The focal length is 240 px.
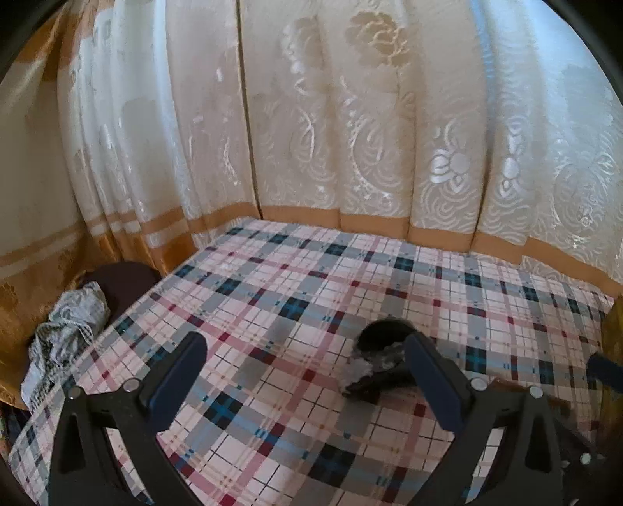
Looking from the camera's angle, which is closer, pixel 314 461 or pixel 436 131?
pixel 314 461

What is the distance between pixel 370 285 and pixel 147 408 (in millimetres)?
214

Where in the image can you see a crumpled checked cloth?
[66, 335]

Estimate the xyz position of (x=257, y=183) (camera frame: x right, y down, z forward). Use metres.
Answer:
(-0.072, -0.127, 0.345)

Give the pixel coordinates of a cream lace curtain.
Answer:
[351,136]

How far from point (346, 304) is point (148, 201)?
0.449 meters

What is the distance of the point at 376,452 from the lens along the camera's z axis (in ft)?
0.351

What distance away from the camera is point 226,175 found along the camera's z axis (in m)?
0.346

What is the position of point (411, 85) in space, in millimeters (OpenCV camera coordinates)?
(111, -188, 176)

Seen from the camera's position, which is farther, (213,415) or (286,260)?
(286,260)

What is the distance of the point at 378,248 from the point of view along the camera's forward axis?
286 millimetres

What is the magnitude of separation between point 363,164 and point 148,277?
604 millimetres

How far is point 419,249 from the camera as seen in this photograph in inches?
10.82

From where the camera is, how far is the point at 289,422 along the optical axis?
131mm

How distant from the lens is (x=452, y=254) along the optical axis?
26.0cm

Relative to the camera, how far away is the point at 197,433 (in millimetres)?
122

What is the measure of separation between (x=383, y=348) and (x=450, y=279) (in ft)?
0.469

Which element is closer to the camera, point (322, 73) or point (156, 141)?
point (322, 73)

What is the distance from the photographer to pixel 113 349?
179 millimetres
